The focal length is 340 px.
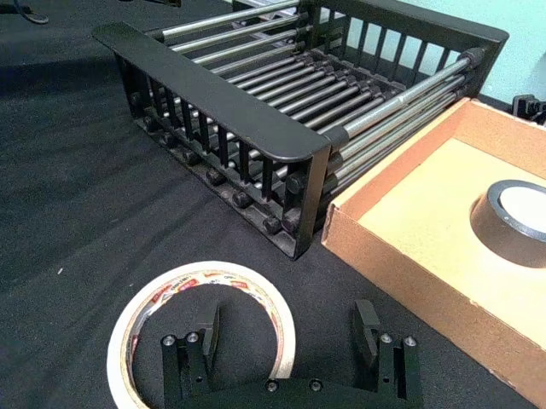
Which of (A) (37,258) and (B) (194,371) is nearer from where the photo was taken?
(B) (194,371)

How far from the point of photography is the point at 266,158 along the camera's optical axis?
20.0cm

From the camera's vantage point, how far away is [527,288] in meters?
0.21

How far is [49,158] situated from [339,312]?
26.2cm

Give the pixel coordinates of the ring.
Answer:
[137,323]

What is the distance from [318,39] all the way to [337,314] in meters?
0.36

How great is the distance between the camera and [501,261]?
0.22 m

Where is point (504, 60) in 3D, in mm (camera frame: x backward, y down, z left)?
(-363, -163, -251)

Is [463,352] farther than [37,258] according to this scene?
No

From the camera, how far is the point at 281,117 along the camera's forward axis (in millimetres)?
173

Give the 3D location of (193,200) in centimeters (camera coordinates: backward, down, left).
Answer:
(-25.2, -0.7, 6.1)

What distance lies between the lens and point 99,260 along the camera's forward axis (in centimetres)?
21.1

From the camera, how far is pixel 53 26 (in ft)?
1.62

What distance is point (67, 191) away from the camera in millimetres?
253

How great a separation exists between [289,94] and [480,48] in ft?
0.56

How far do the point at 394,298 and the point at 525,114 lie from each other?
0.27m

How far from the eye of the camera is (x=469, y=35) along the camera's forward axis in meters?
0.28

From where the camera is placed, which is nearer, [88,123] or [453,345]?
[453,345]
